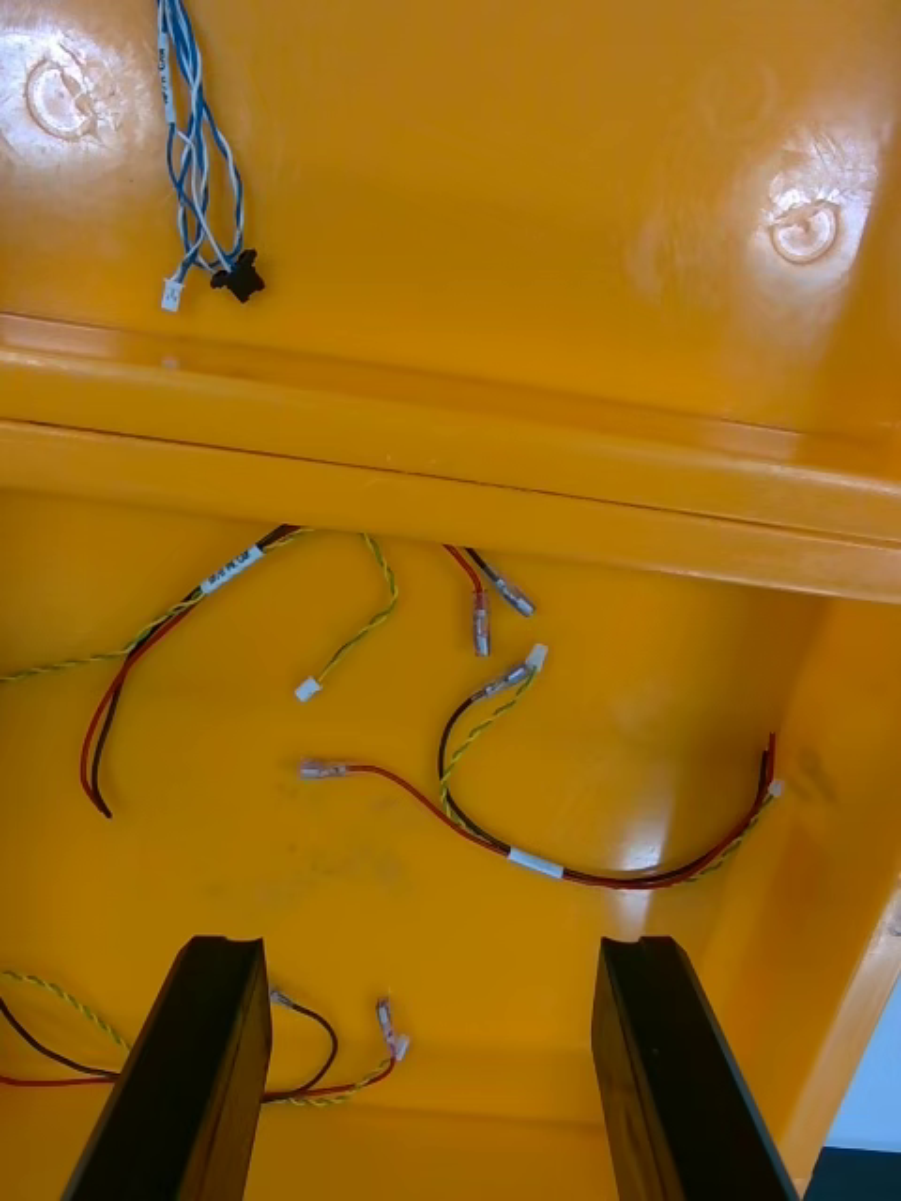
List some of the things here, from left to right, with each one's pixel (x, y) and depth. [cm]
1. blue white cable: [192, 145], 19.6 cm
2. yellow plastic bin: [573, 329], 21.7 cm

